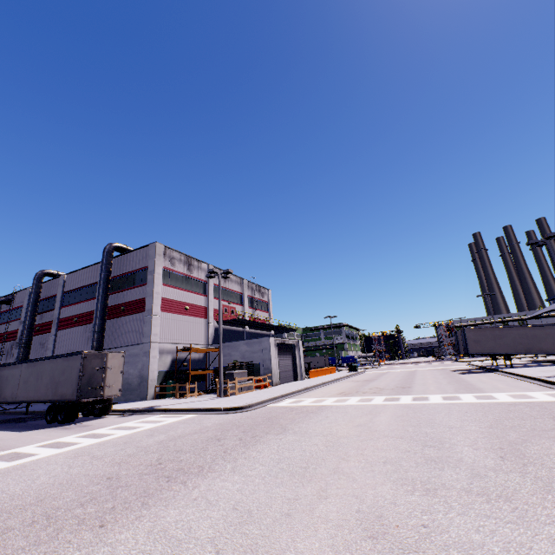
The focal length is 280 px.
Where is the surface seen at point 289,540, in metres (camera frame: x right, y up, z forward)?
(0.16, -3.53, 3.72)

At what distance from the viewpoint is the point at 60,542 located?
412cm

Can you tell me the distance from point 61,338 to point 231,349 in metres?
19.9

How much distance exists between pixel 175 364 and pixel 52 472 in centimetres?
2058

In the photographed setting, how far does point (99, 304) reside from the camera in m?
27.3

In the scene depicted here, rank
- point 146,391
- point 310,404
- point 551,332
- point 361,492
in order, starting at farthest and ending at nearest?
point 551,332 > point 146,391 > point 310,404 > point 361,492

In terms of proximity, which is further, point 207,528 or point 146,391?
point 146,391

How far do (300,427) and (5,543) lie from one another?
7910 millimetres

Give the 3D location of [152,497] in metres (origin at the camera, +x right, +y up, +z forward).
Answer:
(-2.44, -4.28, 5.40)

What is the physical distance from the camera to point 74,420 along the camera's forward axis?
1647cm

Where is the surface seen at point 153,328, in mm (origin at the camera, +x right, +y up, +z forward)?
(-11516, -4727, 25859)

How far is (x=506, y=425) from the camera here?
830 centimetres

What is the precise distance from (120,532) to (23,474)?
5.61m

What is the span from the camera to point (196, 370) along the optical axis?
28328 millimetres

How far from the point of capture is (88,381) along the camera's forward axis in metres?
16.4

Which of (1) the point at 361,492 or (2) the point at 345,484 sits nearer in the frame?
(1) the point at 361,492

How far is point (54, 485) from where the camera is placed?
21.3 feet

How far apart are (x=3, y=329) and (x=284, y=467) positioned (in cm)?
5054

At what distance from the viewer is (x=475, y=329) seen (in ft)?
95.4

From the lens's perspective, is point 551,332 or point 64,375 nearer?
point 64,375

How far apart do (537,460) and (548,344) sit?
29.2 metres

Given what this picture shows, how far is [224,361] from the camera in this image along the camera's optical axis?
30.9 metres

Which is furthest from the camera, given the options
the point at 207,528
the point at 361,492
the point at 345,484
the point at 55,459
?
the point at 55,459
